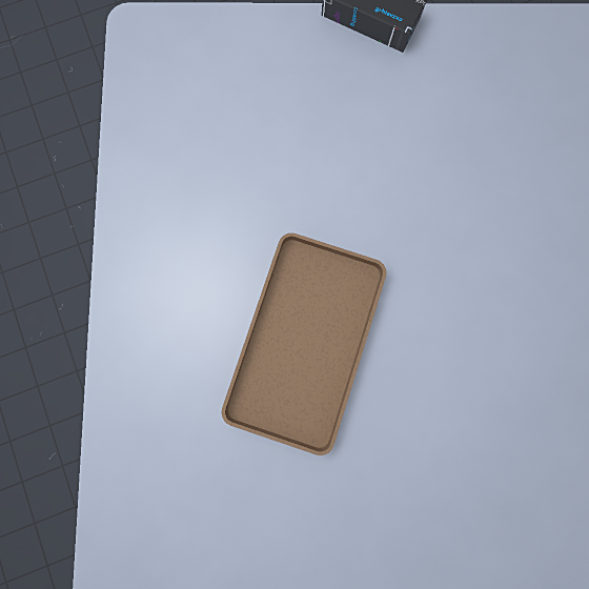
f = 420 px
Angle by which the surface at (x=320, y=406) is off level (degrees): 0
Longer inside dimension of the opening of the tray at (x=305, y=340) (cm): 11.6
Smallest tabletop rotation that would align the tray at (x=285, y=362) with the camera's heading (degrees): 19
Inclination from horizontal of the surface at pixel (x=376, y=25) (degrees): 89
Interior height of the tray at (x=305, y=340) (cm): 0.9
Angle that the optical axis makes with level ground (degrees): 83
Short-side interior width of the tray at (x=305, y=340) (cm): 6.4
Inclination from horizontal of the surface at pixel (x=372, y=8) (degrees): 1
